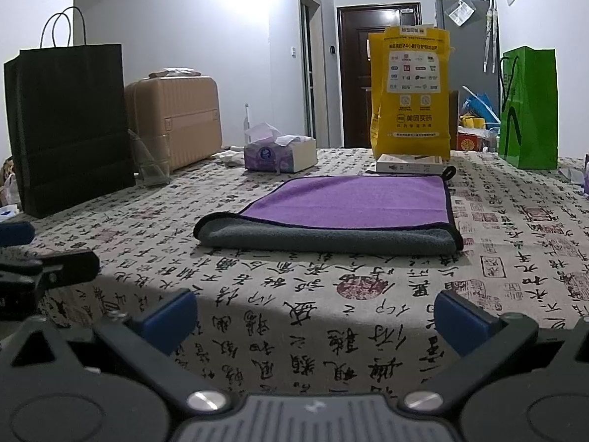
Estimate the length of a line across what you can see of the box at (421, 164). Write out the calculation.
Physical span: about 13.8 cm
Edges: (376, 163), (447, 165)
Apparent span = sqrt((447 - 376)^2 + (165 - 163)^2) = 71 px
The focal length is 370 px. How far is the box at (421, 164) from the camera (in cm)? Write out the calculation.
Depth = focal length * physical span / apparent span = 370 * 13.8 / 71 = 71.9 cm
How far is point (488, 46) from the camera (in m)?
2.801
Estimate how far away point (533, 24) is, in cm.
164.9
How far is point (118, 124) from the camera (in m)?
0.686
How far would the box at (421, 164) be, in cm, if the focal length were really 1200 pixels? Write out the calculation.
Depth = focal length * physical span / apparent span = 1200 * 13.8 / 71 = 233.2 cm
